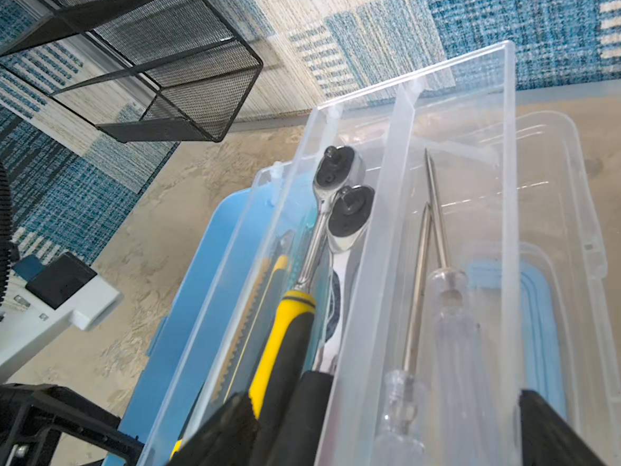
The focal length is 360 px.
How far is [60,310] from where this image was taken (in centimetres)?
27.5

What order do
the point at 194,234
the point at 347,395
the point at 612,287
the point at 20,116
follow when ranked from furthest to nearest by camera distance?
the point at 20,116
the point at 194,234
the point at 612,287
the point at 347,395

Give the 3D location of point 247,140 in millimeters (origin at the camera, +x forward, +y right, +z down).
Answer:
(602, -94, -140)

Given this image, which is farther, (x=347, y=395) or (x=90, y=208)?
(x=90, y=208)

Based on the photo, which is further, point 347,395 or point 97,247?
point 97,247

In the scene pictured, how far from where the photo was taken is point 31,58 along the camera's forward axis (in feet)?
2.27

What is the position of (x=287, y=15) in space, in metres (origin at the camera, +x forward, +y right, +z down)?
(0.428, -0.025, -0.243)

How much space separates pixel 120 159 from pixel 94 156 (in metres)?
0.04

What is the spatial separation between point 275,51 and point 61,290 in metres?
0.36

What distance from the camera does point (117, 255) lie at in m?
0.67

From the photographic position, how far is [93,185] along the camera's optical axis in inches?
30.37

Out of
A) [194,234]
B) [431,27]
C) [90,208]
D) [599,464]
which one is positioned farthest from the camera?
[90,208]

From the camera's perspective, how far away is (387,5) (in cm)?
34.2

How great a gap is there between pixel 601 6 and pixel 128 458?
1.489 ft

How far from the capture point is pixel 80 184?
757 mm

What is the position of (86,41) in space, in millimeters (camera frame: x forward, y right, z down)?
(697, -377, -313)

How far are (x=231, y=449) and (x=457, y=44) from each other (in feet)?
1.21

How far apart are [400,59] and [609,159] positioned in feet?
0.79

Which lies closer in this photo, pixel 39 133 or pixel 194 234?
pixel 194 234

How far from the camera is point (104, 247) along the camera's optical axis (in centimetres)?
72.6

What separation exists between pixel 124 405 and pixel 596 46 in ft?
1.87

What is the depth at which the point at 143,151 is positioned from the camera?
0.82 metres

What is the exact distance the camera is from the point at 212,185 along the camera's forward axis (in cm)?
59.4
